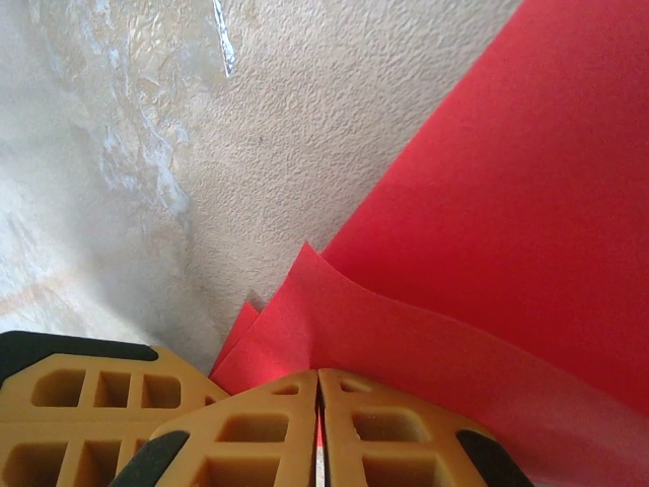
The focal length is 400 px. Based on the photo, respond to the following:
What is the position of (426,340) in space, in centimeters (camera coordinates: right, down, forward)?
(1.7, 1.6, 6.6)

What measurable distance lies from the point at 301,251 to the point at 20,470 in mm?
75

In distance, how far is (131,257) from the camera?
0.130m

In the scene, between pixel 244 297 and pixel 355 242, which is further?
pixel 244 297

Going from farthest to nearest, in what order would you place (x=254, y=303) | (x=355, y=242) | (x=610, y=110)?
(x=254, y=303)
(x=355, y=242)
(x=610, y=110)

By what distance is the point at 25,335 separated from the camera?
0.105 metres

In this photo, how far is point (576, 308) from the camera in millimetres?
50

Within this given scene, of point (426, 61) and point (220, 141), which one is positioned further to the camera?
point (220, 141)

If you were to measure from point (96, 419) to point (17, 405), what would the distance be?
1.7cm

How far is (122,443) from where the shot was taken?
9.2cm

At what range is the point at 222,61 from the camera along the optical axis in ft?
0.234

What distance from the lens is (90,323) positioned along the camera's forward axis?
19.1cm

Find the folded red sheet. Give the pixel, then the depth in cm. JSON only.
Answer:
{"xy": [488, 202], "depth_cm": 5.1}

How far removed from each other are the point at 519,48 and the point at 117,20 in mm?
82

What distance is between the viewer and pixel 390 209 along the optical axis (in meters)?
0.061

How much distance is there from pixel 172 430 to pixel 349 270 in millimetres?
39

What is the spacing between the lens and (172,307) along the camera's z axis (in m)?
0.127

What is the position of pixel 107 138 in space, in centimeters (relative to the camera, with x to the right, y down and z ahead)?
(-5.8, -2.8, 10.8)
